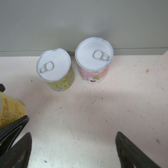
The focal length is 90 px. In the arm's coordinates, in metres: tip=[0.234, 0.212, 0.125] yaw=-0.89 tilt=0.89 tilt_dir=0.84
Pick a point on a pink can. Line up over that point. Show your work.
Pink can: pixel (94, 55)
Where the gripper would land: (81, 131)
Error right in the image ≈ 0.037 m
Error up in the image ≈ 0.131 m
Image right, in the arm's axes = (cos(yaw), sin(yaw)) = (cos(-0.89), sin(-0.89)) = (0.629, -0.777)
Image up, in the arm's axes = (-sin(yaw), cos(yaw)) = (0.777, 0.629)
Move = error right * image right + error up * image up = 0.037 * (0.629, -0.777) + 0.131 * (0.777, 0.629) = (0.125, 0.054) m
New position = tip + move = (0.234, 0.212) + (0.125, 0.054) = (0.359, 0.266) m
Length of the move = sqrt(0.125^2 + 0.054^2) = 0.136 m
Already lined up (within 0.02 m)? 0.136 >= 0.02, so no
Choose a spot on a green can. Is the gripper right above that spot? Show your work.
Green can: pixel (55, 65)
Where the gripper would land: (81, 131)
Error right in the image ≈ -0.044 m
Error up in the image ≈ 0.119 m
Image right, in the arm's axes = (cos(yaw), sin(yaw)) = (cos(-0.89), sin(-0.89)) = (0.629, -0.777)
Image up, in the arm's axes = (-sin(yaw), cos(yaw)) = (0.777, 0.629)
Move = error right * image right + error up * image up = -0.044 * (0.629, -0.777) + 0.119 * (0.777, 0.629) = (0.065, 0.109) m
New position = tip + move = (0.234, 0.212) + (0.065, 0.109) = (0.299, 0.321) m
Length of the move = sqrt(0.065^2 + 0.109^2) = 0.127 m
Lined up (within 0.02 m)? 0.127 >= 0.02, so no
